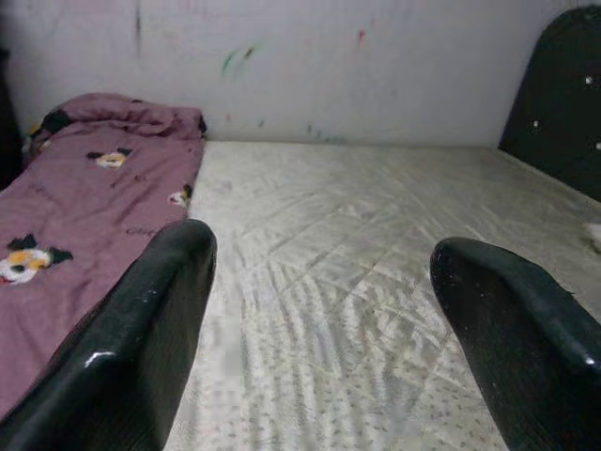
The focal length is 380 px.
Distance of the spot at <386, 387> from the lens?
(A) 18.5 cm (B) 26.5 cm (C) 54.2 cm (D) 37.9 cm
(C)
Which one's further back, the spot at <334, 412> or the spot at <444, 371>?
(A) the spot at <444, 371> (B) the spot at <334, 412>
(A)
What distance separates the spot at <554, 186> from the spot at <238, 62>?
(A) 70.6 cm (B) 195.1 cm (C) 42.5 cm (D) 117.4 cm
(D)
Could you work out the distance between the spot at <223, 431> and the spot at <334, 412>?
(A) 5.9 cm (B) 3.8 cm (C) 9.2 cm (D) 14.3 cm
(D)
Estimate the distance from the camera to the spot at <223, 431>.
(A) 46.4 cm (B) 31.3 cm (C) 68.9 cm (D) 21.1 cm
(A)
